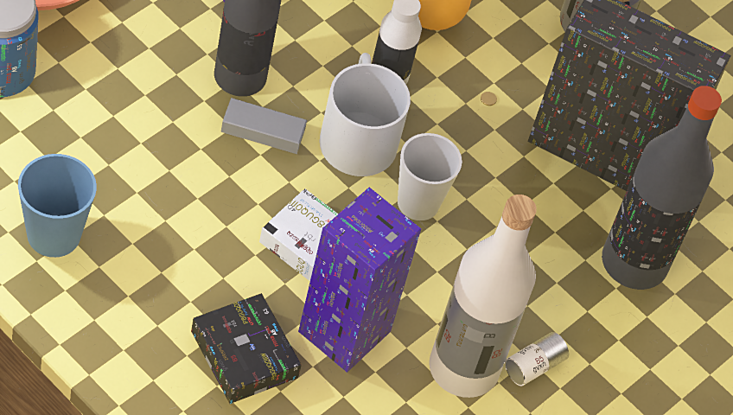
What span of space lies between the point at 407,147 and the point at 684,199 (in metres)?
0.307

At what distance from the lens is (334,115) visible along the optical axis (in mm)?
2590

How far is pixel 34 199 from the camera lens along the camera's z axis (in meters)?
2.526

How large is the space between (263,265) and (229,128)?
173 mm

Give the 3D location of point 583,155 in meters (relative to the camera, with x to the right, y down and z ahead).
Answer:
(0.241, -0.058, 2.680)

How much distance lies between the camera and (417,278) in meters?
2.586

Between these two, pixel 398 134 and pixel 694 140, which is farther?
pixel 398 134

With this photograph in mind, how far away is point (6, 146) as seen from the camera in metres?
2.604

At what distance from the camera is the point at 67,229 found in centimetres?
248.1

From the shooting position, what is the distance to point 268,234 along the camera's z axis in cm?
255.9

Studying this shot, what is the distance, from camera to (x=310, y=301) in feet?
8.098

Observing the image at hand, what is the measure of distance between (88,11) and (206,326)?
446 millimetres

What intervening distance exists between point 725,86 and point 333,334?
2.016ft

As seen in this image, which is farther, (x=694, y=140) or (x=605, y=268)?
(x=605, y=268)

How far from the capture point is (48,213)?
2.559 metres

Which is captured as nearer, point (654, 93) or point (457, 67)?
point (654, 93)

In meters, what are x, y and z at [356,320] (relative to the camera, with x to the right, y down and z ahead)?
(-0.010, 0.114, 2.427)
